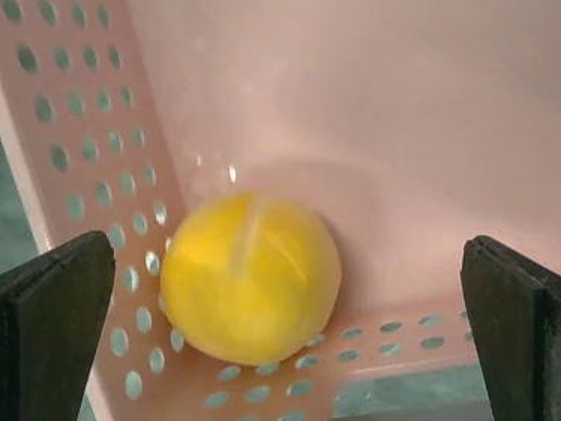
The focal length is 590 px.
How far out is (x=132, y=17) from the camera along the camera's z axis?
226 mm

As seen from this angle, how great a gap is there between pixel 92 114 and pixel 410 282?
0.441ft

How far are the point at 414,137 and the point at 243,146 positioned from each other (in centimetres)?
6.7

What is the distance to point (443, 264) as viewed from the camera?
0.229 metres

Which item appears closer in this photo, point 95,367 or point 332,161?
point 95,367

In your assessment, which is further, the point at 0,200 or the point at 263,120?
the point at 0,200

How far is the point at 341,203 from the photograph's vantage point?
9.14 inches

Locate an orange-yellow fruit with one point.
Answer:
(251,276)

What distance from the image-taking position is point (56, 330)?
0.391ft

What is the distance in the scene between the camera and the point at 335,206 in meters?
0.233

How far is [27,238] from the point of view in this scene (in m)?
0.271

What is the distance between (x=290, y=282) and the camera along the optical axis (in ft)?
0.612

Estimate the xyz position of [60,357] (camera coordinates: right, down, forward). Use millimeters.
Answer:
(-44, 29, 121)

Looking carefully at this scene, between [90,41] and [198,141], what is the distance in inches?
2.28

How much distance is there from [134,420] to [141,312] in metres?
0.036

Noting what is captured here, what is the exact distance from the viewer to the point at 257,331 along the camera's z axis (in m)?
0.190

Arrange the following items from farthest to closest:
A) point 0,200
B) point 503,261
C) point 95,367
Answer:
point 0,200 > point 95,367 > point 503,261

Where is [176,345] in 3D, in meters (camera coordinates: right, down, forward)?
(-0.038, 0.049, 0.223)
